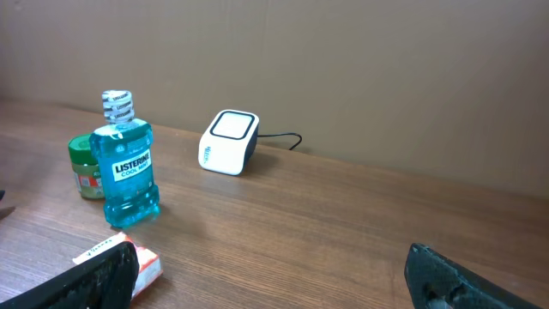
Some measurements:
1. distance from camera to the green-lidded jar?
The range from the camera to the green-lidded jar is 15.1 inches.
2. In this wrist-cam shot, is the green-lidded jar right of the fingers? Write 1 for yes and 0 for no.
0
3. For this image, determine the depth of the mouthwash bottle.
The picture puts the mouthwash bottle at a depth of 12.8 inches.
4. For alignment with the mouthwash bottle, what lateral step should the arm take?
The sideways correction needed to align the end effector with the mouthwash bottle is 7.0 inches left.
